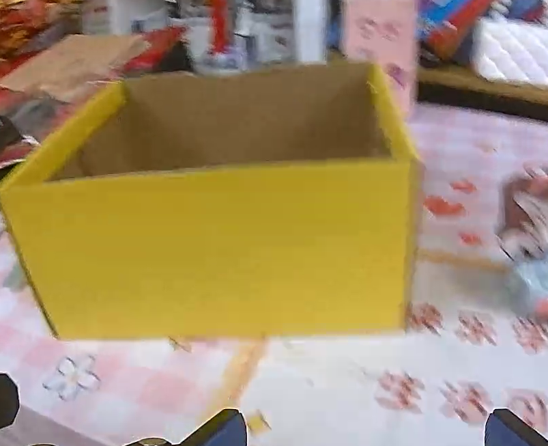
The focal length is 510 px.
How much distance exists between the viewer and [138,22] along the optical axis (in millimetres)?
919

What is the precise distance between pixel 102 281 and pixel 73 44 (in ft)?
2.375

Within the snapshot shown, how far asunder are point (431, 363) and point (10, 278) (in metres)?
0.347

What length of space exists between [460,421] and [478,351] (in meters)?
0.057

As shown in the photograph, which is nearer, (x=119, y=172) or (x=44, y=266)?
(x=44, y=266)

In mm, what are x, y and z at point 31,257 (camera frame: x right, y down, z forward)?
(-152, 16, 292)

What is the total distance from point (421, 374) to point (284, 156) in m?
0.259

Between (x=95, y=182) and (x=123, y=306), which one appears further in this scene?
(x=123, y=306)

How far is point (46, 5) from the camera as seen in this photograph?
84.4 cm

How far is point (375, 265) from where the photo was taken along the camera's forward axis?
27.9 cm

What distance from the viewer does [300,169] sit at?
0.250 meters

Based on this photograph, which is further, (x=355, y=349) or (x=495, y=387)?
(x=355, y=349)

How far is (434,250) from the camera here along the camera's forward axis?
38.0 centimetres

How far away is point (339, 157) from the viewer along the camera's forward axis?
0.470 meters

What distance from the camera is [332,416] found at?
0.260 metres

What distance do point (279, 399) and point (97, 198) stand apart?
0.149 meters

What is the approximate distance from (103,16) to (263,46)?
35.0 centimetres

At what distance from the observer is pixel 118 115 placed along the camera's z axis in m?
0.441

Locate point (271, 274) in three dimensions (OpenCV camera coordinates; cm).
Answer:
(-0.1, 2.9, 28.7)

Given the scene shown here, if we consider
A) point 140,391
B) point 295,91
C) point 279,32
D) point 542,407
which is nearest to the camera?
point 542,407

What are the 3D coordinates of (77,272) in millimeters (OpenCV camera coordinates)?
(-121, 27, 296)

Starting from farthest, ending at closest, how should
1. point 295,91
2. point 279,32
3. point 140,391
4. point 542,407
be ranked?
point 279,32 > point 295,91 > point 140,391 > point 542,407

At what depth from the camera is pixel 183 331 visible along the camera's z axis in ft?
1.036
